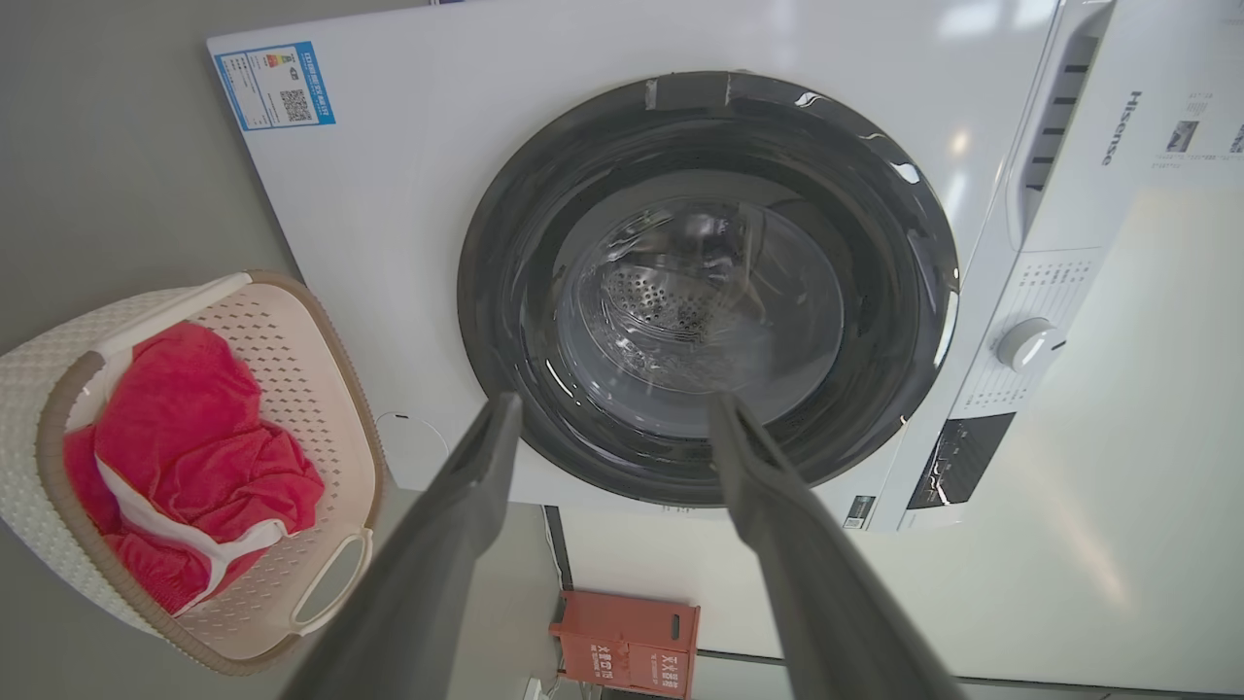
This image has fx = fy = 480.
Prompt: Is the blue-edged label at (x=274, y=81)'s width under 0.032 metres? Answer in JSON.
Response: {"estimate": false}

Prompt: Give me the depth of the red box at (x=628, y=635). Measure in m. Answer in JSON.
Response: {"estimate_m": 1.349}

Prompt: Depth estimate for the white washer at (x=438, y=86), please. Measure in m. Answer in JSON.
Response: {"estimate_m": 0.423}

